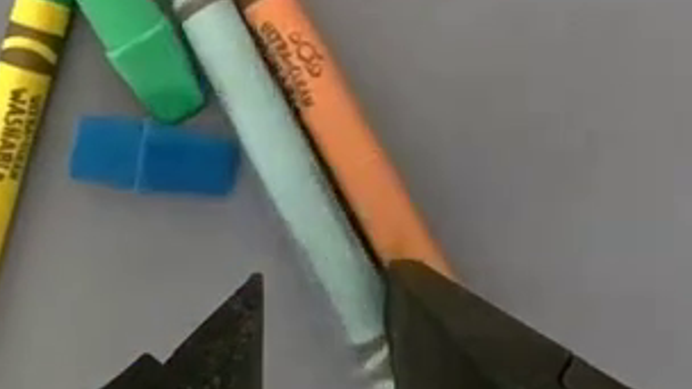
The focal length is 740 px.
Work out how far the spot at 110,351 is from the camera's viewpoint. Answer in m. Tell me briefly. About 0.117 m.
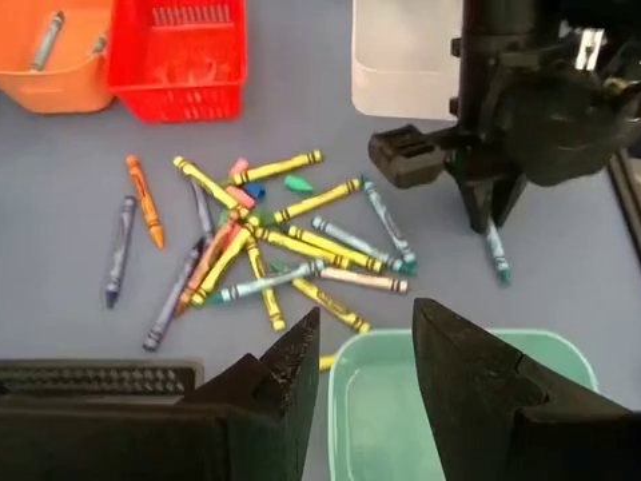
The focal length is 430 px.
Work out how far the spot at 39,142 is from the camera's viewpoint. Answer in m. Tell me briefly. About 0.375 m.
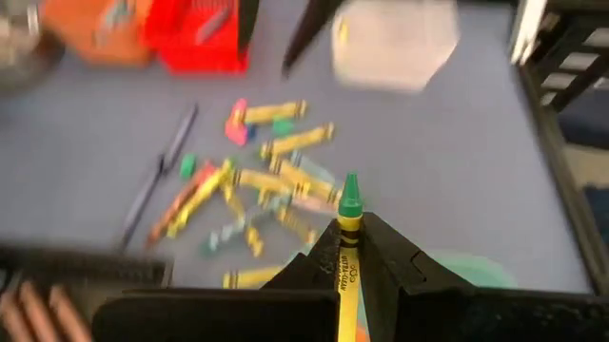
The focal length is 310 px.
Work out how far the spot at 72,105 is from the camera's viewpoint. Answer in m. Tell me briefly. About 0.333 m.
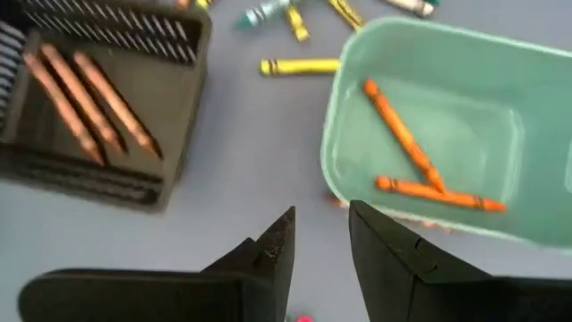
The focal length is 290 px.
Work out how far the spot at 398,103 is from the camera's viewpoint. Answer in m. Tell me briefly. About 0.206 m.
